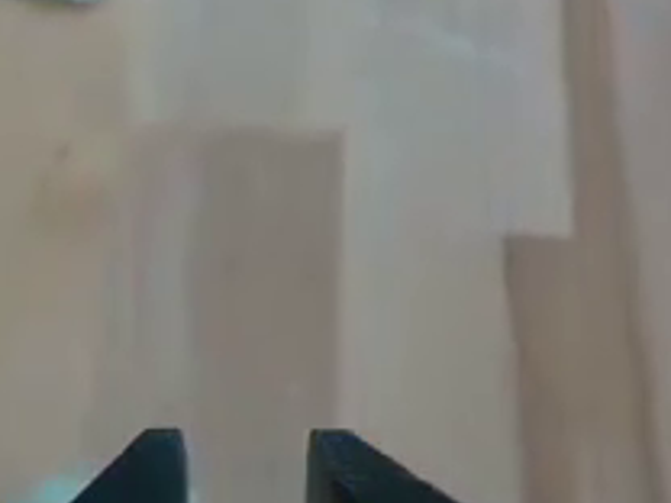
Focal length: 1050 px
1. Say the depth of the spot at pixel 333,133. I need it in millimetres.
~210 millimetres.
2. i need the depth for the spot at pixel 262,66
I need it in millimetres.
~215 millimetres.
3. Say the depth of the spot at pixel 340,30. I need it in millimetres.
~219 millimetres.
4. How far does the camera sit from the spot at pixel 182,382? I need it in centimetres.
~18.6 centimetres.
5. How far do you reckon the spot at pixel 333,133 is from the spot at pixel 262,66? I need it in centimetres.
~2.1 centimetres.
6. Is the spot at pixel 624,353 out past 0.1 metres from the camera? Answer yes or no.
Yes.
